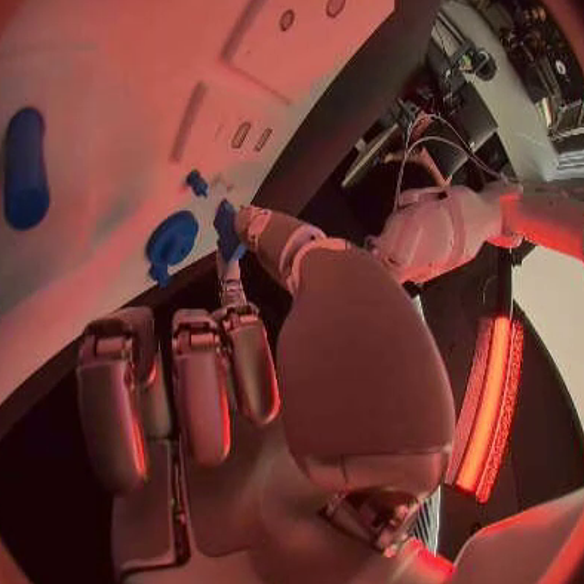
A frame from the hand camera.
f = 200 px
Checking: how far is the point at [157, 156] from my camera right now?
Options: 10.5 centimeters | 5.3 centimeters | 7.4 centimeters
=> 10.5 centimeters
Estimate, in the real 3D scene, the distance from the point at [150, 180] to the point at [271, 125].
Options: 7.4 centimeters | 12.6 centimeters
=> 12.6 centimeters
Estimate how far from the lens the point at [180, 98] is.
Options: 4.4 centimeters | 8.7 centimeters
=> 8.7 centimeters
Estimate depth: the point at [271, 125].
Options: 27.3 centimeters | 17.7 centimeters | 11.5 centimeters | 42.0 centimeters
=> 17.7 centimeters
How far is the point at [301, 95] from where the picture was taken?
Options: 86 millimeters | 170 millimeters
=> 170 millimeters
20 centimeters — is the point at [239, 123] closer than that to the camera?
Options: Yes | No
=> Yes
